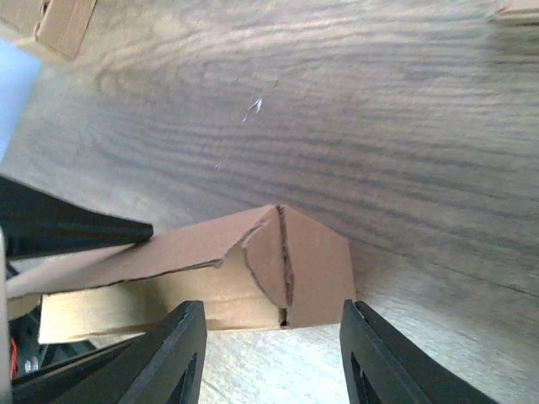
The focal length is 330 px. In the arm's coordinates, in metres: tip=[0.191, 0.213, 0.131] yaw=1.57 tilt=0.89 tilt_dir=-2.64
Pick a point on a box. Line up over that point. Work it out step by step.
Box: pixel (266, 268)
Spot straight below the gripper: (378, 314)
Gap right in the image ≈ -0.013 m
Gap up in the image ≈ 0.017 m
Image right, in the arm's axes = (cos(yaw), sin(yaw)) = (cos(1.57), sin(1.57)) = (0.001, 1.000)
Image up, in the arm's axes = (-sin(yaw), cos(yaw)) = (-1.000, 0.001)
Move = gap right · image right + gap up · image up = -0.013 · (0.001, 1.000) + 0.017 · (-1.000, 0.001) = (-0.017, -0.013) m
Target = tip + move = (0.191, 0.213) + (-0.017, -0.013) = (0.174, 0.200) m
Distance to move = √((-0.017)² + (-0.013)²) = 0.021 m
Lined up already (within 0.02 m)? 0.021 ≥ 0.02, so no
